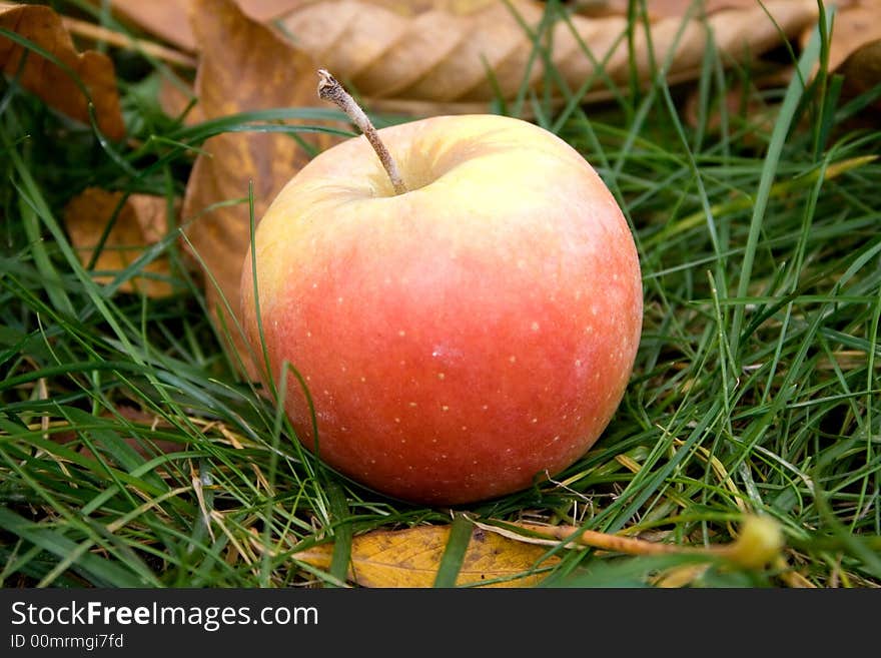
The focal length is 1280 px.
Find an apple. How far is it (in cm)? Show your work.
Pixel: (449, 307)
Endpoints: (244, 286), (641, 325)
Span in pixels = √((641 − 244)² + (325 − 286)²) = 399 px
True span ≈ 7.5 cm
Distance from the camera = focal length × true span ÷ span in pixels = 1280 × 7.5 ÷ 399 = 24.1 cm
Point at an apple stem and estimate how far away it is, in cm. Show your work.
Pixel: (360, 122)
Endpoints: (319, 68), (406, 190)
Span in pixels = √((406 − 319)² + (190 − 68)²) = 150 px
True span ≈ 3.0 cm
Distance from the camera = focal length × true span ÷ span in pixels = 1280 × 3.0 ÷ 150 = 25.6 cm
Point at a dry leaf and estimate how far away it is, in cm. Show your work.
Pixel: (427, 554)
Endpoints: (293, 556), (558, 560)
Span in pixels = √((558 − 293)² + (560 − 556)²) = 265 px
True span ≈ 5.1 cm
Distance from the camera = focal length × true span ÷ span in pixels = 1280 × 5.1 ÷ 265 = 24.6 cm
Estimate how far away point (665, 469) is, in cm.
25.3
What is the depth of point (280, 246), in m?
0.25
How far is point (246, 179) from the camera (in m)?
0.33
